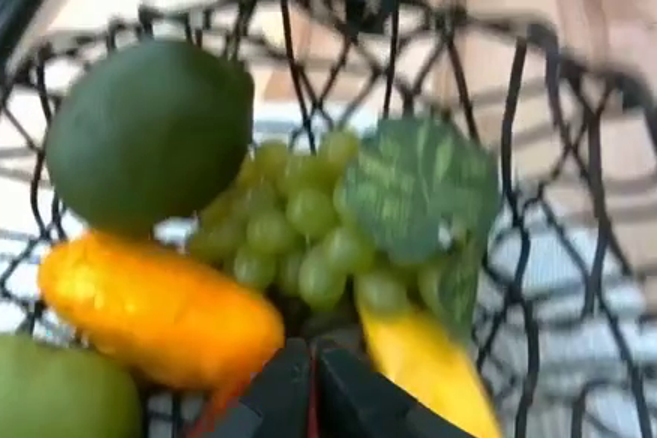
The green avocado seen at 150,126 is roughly 65 mm across.
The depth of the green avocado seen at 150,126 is 162 mm.
